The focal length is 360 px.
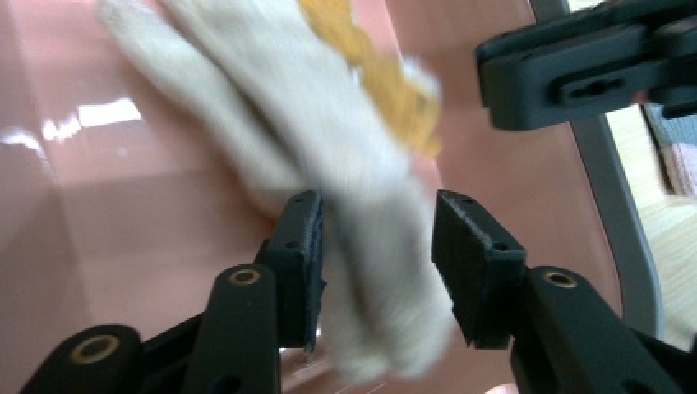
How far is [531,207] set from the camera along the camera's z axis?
165 millimetres

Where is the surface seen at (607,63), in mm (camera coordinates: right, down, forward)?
(73, -38, 99)

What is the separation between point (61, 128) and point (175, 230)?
0.054 metres

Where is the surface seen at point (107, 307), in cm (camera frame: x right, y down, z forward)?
(-8.8, 4.0, 12.9)

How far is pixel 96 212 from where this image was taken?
13.1 cm

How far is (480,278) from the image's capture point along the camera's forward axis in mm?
74

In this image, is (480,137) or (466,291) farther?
(480,137)

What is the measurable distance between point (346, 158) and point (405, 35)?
0.129m

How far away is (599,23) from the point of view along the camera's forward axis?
0.378 ft

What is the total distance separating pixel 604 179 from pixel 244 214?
0.148 meters

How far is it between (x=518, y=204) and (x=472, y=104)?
0.055 m

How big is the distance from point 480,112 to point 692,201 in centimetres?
35.6

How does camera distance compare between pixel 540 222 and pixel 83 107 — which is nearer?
pixel 83 107

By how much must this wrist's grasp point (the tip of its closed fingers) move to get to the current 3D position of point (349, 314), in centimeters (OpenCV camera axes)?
(-0.9, 3.1, 0.2)

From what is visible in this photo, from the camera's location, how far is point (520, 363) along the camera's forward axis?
0.227 ft

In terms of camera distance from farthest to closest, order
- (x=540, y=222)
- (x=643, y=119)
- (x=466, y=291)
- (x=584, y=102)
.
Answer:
(x=643, y=119)
(x=540, y=222)
(x=584, y=102)
(x=466, y=291)

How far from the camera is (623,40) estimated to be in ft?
0.317

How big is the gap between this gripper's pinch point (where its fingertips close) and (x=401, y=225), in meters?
0.012

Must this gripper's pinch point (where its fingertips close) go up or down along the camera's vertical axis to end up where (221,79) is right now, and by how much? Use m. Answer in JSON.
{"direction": "up", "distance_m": 0.045}

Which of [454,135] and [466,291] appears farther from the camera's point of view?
[454,135]

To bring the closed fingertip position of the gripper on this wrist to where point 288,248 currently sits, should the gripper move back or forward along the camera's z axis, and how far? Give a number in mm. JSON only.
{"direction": "back", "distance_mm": 41}

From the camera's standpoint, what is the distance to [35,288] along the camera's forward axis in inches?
4.75

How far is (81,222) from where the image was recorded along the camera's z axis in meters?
0.129

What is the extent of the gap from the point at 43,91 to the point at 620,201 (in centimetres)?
22.0

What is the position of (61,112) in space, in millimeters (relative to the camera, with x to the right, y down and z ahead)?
(-106, -31, 131)

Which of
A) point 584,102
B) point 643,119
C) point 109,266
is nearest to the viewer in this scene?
point 584,102

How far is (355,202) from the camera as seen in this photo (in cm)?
11.2
